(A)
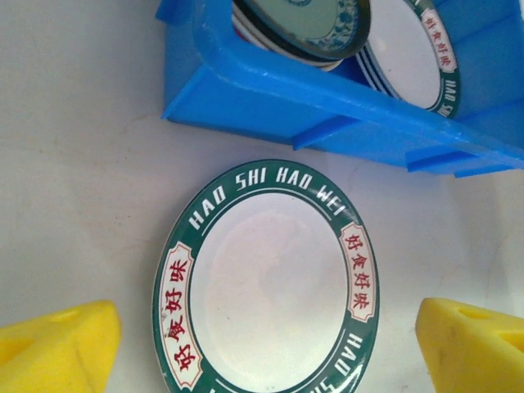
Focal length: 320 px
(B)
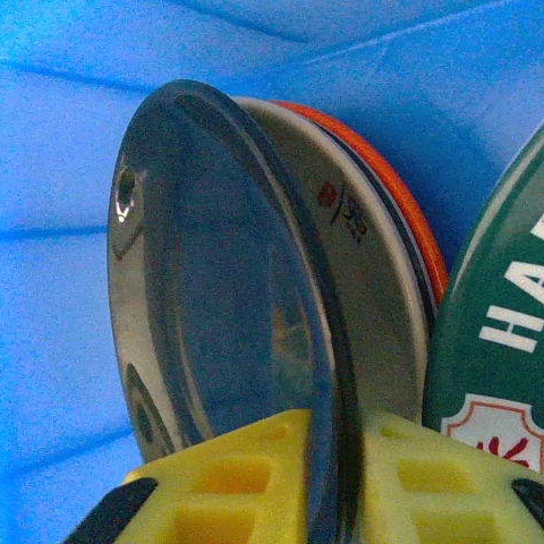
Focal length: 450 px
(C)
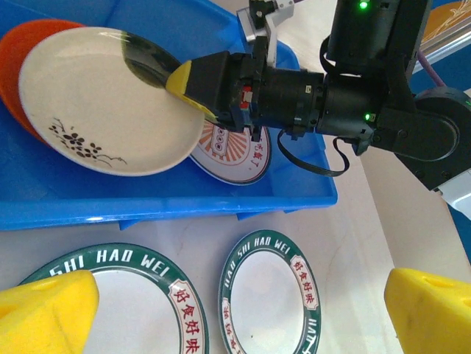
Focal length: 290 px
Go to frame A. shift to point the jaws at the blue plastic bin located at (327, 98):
28 mm right, 48 mm up
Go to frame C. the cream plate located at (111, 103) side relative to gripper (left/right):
left
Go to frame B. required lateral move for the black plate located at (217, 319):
left
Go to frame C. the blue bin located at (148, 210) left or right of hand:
left
